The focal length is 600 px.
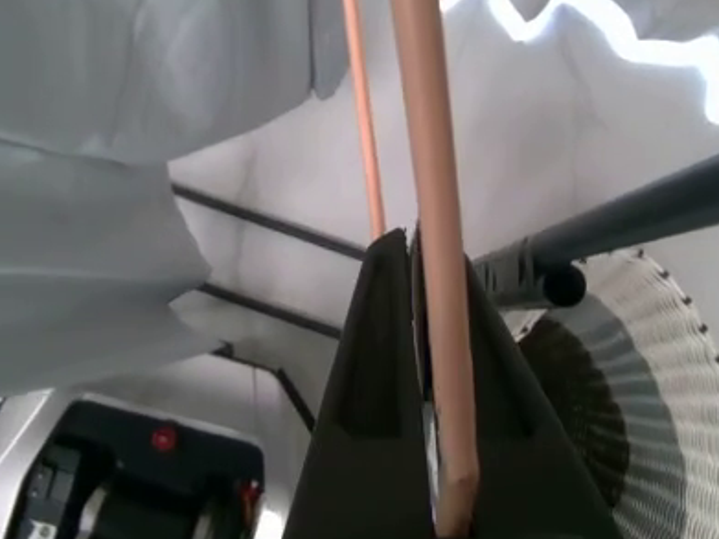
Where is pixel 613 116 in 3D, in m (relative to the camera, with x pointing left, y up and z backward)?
(-0.496, 0.298, -1.147)

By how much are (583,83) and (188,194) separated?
78.5cm

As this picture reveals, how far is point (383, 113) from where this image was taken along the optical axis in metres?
1.10

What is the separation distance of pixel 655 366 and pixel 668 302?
12.7 cm

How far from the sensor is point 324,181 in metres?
1.09

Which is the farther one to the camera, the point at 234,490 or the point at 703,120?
the point at 703,120

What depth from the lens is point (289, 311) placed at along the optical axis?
41.90 inches

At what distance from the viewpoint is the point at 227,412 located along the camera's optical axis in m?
0.80

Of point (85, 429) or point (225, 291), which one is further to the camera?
point (225, 291)

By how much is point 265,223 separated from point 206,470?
45.3 centimetres

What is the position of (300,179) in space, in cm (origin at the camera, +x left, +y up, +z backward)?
(10.7, 16.6, -109.0)

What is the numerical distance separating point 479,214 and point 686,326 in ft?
1.68

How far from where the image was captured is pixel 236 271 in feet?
3.50

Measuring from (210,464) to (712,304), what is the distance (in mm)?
957

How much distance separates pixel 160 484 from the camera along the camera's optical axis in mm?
790

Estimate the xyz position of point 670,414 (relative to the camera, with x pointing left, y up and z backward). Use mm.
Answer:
(-402, -188, -759)

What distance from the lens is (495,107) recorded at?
113.8cm

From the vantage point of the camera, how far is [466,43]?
114.2 centimetres

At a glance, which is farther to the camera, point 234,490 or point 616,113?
point 616,113

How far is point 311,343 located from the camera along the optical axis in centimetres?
106.3

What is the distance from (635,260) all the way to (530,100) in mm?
577
